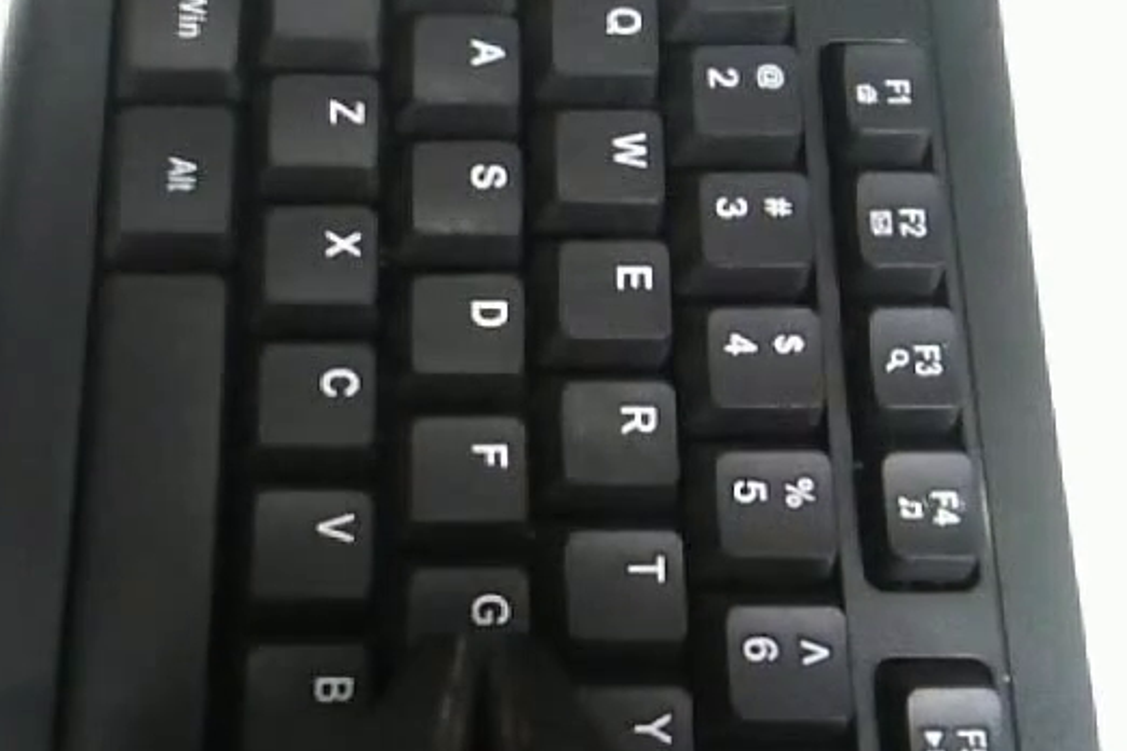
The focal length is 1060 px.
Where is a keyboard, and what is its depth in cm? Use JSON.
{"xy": [599, 326], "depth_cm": 13.5}
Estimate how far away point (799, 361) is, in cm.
13.5
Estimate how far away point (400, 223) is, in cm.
14.0
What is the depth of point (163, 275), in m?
0.138
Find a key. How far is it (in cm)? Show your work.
Pixel: (175, 154)
Edges: (170, 108), (170, 268)
Apparent size = 268 − 108 = 160 px
Real size ≈ 2.2 cm
Distance = focal length × real size / apparent size = 1060 × 2.2 / 160 = 14.6 cm
